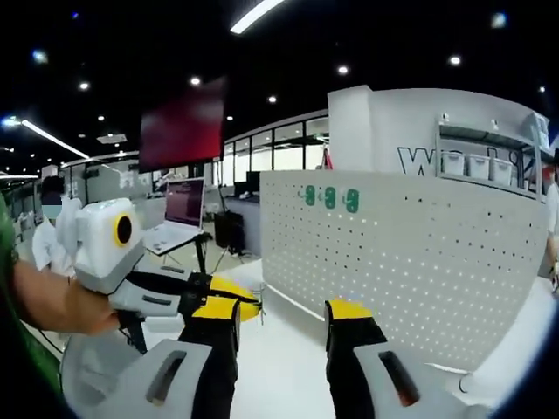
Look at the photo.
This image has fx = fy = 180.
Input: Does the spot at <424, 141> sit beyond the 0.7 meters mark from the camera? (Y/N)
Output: Y
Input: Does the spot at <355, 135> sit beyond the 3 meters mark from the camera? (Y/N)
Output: N
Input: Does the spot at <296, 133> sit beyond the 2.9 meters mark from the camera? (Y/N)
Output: Y
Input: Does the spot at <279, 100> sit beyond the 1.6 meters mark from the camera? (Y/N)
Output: Y
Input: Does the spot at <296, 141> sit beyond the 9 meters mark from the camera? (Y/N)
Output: N
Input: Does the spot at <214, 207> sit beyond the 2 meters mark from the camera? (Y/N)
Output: Y
